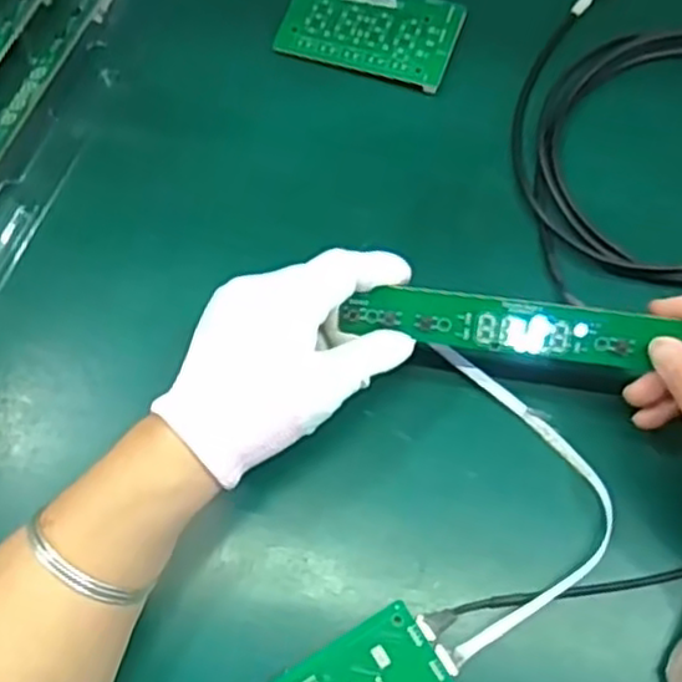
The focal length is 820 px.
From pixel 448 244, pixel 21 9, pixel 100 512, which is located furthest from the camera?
pixel 21 9

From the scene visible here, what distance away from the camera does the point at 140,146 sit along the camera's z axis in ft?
1.65

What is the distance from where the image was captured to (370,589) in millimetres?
401

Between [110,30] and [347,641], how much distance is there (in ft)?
1.27

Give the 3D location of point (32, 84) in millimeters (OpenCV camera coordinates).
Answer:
(-184, -153, 506)

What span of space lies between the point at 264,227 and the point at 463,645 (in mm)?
261

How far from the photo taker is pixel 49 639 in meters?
0.35

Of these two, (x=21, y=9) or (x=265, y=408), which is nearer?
(x=265, y=408)

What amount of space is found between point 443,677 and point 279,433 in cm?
14.0

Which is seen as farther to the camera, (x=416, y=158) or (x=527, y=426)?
(x=416, y=158)

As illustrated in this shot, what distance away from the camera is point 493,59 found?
1.663 ft

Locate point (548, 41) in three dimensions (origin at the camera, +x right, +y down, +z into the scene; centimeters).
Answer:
(12.6, -18.0, 50.8)

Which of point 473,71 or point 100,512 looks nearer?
point 100,512

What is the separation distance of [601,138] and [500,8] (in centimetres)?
10.9

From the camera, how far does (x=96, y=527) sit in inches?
14.28

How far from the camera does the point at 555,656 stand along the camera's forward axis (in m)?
0.39

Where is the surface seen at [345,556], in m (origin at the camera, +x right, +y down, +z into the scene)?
(0.002, 0.110, 0.408)

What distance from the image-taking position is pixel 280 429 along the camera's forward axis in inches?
14.84

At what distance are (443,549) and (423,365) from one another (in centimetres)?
9.8

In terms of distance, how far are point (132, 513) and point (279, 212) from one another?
209 millimetres

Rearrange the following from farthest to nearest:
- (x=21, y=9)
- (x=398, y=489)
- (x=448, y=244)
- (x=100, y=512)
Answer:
(x=21, y=9), (x=448, y=244), (x=398, y=489), (x=100, y=512)

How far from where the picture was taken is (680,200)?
45.7cm

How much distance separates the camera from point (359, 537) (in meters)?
0.41
